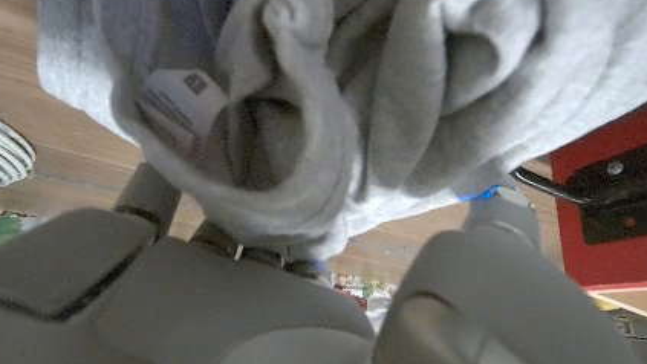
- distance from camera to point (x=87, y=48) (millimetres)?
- about 143 millimetres
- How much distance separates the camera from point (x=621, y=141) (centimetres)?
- about 20.5 centimetres
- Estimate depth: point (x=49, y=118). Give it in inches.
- about 10.3 inches
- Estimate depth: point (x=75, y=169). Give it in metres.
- about 0.356 metres
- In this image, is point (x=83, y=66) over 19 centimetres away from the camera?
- no
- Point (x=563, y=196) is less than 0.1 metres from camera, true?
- no
